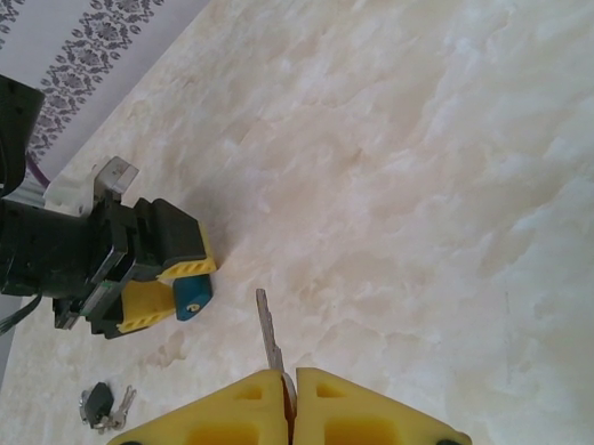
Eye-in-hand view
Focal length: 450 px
### Pixel (344, 396) is how far from the camera? No need to be exact. Answer in a sentence.
It's about 0.08 m away.

### Pixel (576, 235) closer than 0.09 m to the lens? Answer yes or no.
No

### Between pixel (246, 104) and pixel (24, 347), how much farther out is the latter? No need to be exact. Tell me briefly.
by 0.26 m

### What's the distance from my viewpoint to pixel (457, 404)? No need to be exact. Tell me briefly.
Roughly 0.19 m from the viewpoint.

### Estimate, in the real 3D scene, the distance from pixel (13, 253) to pixel (246, 104). No need to be exact. Tell me briefly.
0.23 m

### Give the 3D distance separating pixel (344, 396) and pixel (457, 404). No need to be exact. Tell me briefly.
~0.14 m

### What is the distance between the camera and pixel (13, 253)? No need to be exact. Answer in a sentence.
It's 0.25 m away.

